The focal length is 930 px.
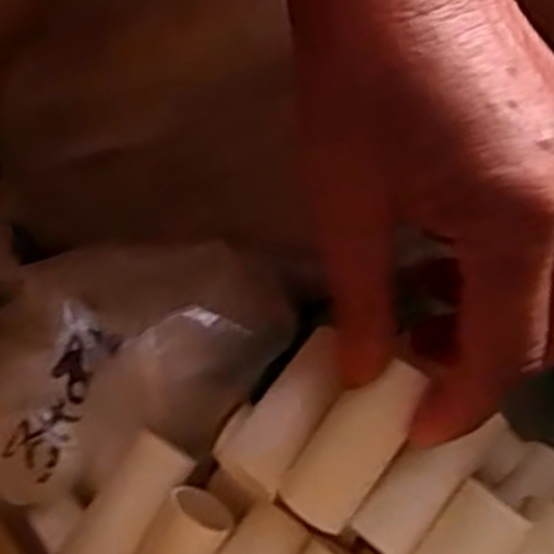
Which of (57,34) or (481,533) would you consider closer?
(481,533)

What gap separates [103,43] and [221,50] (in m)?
0.053

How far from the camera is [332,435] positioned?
280mm

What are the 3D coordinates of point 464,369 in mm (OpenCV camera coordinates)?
(48, 24, 245)

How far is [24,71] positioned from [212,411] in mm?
174

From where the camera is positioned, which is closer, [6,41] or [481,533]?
[481,533]

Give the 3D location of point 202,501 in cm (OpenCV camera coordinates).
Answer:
(-2.5, 7.6, 31.3)

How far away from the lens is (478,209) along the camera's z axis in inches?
8.63

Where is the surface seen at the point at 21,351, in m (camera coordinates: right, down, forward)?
(-0.099, 0.029, 0.354)

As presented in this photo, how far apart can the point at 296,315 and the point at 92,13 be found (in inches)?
6.17

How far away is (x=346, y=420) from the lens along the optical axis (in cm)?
27.7

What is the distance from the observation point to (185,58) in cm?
37.1

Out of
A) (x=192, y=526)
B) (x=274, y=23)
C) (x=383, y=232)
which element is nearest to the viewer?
(x=383, y=232)

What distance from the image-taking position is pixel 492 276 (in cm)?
22.6

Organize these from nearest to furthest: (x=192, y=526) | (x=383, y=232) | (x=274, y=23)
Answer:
(x=383, y=232)
(x=192, y=526)
(x=274, y=23)

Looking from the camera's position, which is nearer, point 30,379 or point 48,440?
point 48,440

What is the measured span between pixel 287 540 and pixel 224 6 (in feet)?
0.654

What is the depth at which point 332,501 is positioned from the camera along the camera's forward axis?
0.922ft

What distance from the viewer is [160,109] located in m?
0.380

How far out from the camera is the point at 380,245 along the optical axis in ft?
0.802

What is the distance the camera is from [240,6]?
354mm

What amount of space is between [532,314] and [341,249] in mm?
52

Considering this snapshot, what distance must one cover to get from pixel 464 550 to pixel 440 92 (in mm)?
141
